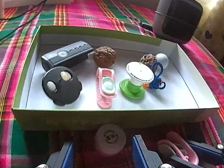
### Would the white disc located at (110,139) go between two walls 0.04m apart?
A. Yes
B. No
A. Yes

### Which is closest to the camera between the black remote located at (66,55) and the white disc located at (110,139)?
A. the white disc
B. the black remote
A. the white disc

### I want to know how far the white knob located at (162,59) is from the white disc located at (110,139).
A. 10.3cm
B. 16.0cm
B. 16.0cm

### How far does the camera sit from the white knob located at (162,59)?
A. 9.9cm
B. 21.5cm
B. 21.5cm

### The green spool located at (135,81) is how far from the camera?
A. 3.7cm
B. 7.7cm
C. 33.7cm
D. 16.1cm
D. 16.1cm

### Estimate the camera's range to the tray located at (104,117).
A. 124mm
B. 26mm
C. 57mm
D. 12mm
A. 124mm

